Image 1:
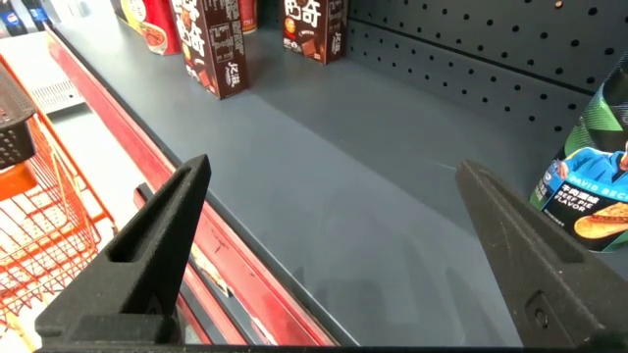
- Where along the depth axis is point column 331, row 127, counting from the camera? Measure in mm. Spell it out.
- Three hundred twenty-eight millimetres
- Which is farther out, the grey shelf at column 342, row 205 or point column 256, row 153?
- Point column 256, row 153
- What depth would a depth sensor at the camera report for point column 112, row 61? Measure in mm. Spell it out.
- Four hundred thirty millimetres
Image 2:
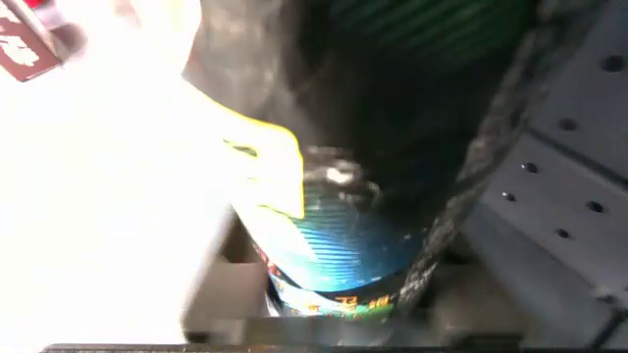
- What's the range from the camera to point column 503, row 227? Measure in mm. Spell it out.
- One hundred seventy-three millimetres
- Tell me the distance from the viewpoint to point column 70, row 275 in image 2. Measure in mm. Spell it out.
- Two hundred millimetres
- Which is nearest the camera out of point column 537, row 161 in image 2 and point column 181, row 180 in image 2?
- Point column 537, row 161 in image 2
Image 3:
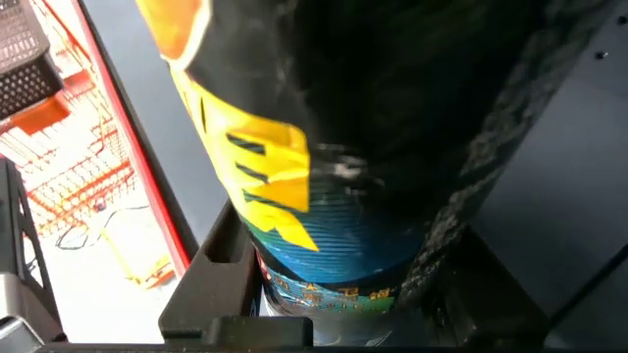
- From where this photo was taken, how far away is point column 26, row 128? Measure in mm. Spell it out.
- Six hundred thirty-four millimetres
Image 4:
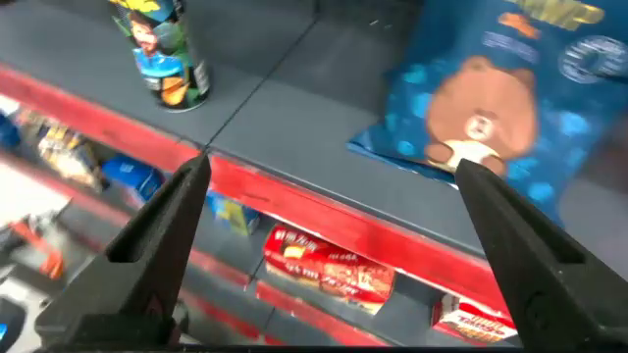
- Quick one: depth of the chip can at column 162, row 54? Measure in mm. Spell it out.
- Three hundred millimetres
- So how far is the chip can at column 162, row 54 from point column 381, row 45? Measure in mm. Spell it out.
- Two hundred eighty-four millimetres
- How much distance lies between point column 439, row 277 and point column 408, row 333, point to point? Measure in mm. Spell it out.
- Three hundred eighty-nine millimetres
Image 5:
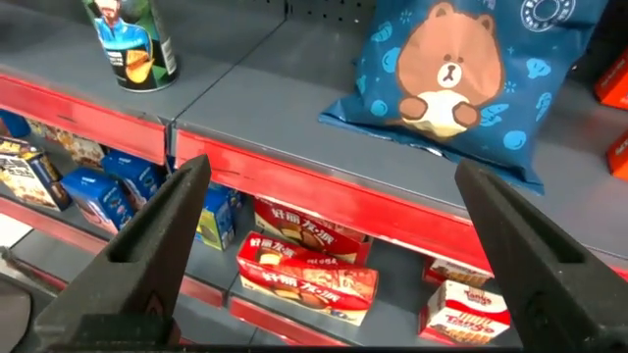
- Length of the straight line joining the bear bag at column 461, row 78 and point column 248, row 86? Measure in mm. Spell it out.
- Two hundred twenty-two millimetres
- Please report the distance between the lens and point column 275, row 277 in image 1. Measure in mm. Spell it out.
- Two hundred twenty-six millimetres
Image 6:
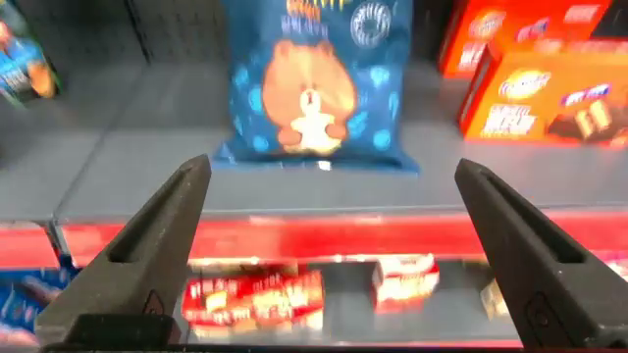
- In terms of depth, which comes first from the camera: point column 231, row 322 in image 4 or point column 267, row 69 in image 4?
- Point column 267, row 69 in image 4
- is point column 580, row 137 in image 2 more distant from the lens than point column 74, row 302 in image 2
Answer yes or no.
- No
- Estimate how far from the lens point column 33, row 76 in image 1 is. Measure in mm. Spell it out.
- One thousand five hundred ninety-five millimetres
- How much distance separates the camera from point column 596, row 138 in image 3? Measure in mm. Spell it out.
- Two hundred sixteen millimetres
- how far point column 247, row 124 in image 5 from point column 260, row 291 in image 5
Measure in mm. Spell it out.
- Three hundred ninety-five millimetres
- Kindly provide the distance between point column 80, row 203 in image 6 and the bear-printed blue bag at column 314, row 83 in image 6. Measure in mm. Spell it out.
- Two hundred forty-four millimetres
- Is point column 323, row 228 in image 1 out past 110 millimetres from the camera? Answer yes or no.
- Yes
